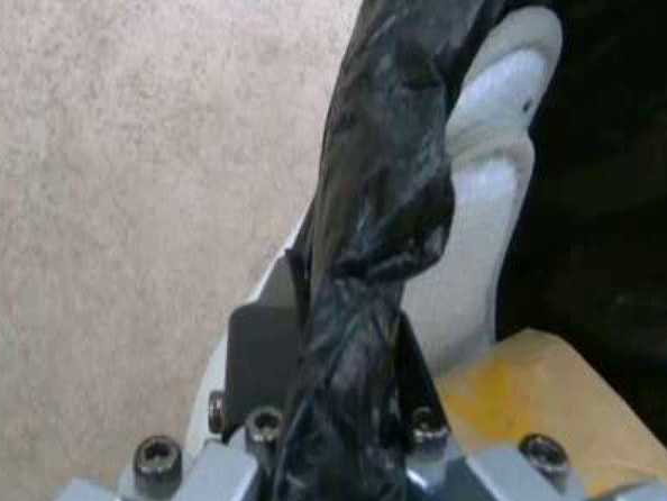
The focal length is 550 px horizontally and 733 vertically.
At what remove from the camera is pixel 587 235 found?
216 mm

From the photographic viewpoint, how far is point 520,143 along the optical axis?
167mm

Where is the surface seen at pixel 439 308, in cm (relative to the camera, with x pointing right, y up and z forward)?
(3.3, -1.4, 18.3)

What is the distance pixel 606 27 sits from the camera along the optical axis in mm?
179

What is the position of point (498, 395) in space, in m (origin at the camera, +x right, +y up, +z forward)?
(0.053, -0.036, 0.188)

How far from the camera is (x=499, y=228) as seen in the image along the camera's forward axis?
17.8 centimetres

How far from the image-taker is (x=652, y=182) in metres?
0.202

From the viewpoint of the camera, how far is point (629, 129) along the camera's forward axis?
0.649 feet

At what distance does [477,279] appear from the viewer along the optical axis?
0.185 meters

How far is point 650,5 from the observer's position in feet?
0.579

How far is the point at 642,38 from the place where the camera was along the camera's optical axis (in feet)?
0.596

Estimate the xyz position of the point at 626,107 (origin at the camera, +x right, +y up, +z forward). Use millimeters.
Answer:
(93, 34, 194)
